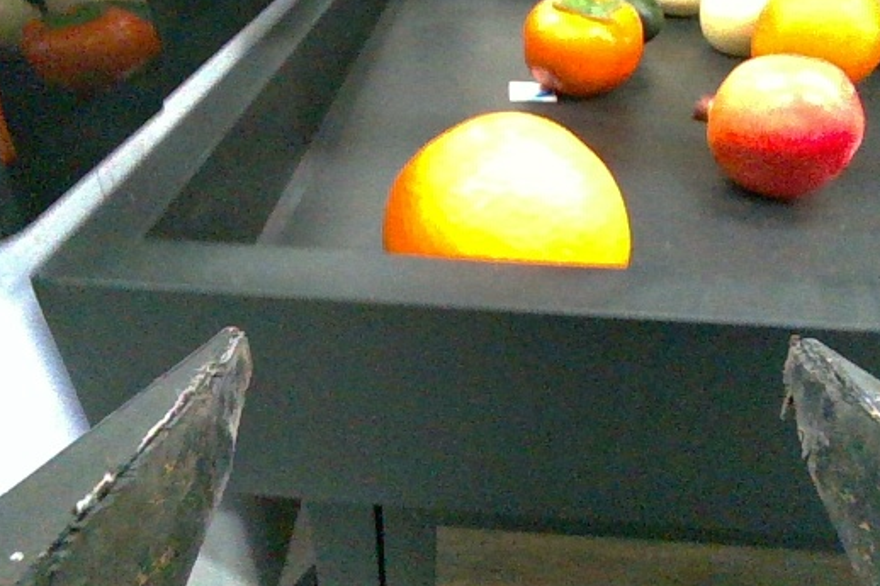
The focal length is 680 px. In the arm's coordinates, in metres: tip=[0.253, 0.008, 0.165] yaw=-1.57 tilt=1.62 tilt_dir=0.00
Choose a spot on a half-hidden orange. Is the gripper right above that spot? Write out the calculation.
Half-hidden orange: at (508, 189)
Where the gripper would land: below the image
Gap right in the image ≈ 0.011 m
Gap up in the image ≈ 0.126 m
Image right, in the arm's axes = (cos(yaw), sin(yaw)) = (cos(-1.57), sin(-1.57)) = (0.001, -1.000)
Image up, in the arm's axes = (-sin(yaw), cos(yaw)) = (1.000, 0.001)
Move = gap right × image right + gap up × image up = 0.011 × (0.001, -1.000) + 0.126 × (1.000, 0.001) = (0.126, -0.011) m
New position = tip + move = (0.253, 0.008) + (0.126, -0.011) = (0.379, -0.003) m
Length of the move = √(0.126² + (-0.011)²) = 0.126 m
Lined up (within 0.02 m)? 0.126 ≥ 0.02, so no
